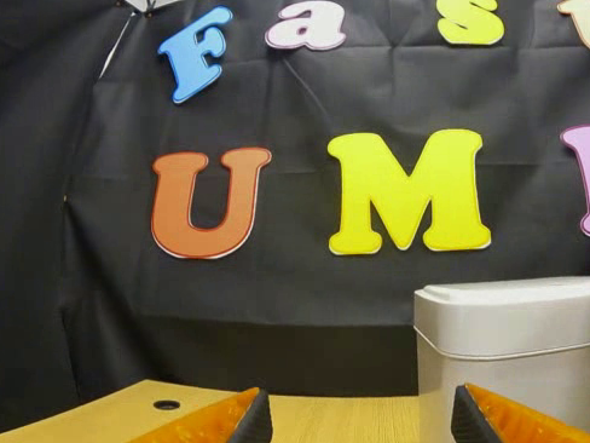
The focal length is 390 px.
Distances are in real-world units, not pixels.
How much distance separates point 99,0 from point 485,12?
1.116m

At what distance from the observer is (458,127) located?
785 millimetres

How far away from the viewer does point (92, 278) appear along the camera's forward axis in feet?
2.748

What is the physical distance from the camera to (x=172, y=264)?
0.835 metres

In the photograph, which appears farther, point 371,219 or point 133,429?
point 371,219

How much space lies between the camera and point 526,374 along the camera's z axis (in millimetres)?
218

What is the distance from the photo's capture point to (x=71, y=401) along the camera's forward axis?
2.417 feet

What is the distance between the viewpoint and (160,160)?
0.910 metres

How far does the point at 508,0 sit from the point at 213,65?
0.857 meters

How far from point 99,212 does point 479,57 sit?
1.015 metres

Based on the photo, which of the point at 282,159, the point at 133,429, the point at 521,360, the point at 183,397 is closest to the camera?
the point at 521,360

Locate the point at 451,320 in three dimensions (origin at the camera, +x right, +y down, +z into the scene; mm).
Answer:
(110, 81, 252)

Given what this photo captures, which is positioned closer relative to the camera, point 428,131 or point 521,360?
point 521,360

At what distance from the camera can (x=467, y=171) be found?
768 mm

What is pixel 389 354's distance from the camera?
2.325ft

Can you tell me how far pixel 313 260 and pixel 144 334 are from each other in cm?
44.5

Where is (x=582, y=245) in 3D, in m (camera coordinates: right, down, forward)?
(0.616, 0.056, 0.665)

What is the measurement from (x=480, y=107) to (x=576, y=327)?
72.6cm

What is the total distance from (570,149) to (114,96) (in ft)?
3.835

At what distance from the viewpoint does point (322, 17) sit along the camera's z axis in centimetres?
91.5

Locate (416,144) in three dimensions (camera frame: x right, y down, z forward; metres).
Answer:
(0.262, -0.194, 0.802)

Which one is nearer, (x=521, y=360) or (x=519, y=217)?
(x=521, y=360)

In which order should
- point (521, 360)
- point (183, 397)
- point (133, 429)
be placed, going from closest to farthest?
1. point (521, 360)
2. point (133, 429)
3. point (183, 397)
